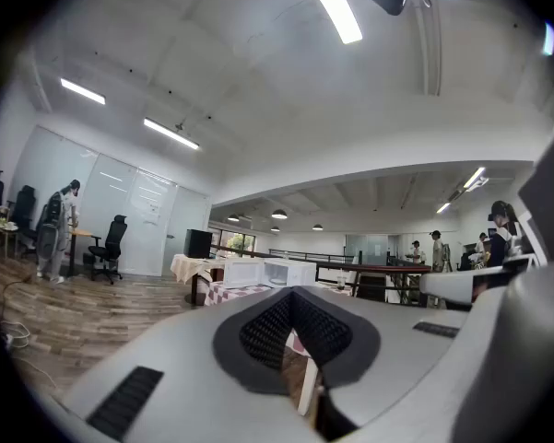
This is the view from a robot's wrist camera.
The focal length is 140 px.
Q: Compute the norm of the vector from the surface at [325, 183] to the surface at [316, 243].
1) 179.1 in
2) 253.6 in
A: 1)
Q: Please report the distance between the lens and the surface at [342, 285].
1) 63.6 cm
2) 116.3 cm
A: 2)
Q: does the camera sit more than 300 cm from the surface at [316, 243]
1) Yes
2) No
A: 1)
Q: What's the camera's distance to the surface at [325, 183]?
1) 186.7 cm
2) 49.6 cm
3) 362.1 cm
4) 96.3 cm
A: 1)
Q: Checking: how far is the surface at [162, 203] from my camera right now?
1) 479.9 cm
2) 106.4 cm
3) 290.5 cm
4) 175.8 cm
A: 3)
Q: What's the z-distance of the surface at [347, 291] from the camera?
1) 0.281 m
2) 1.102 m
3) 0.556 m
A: 2)
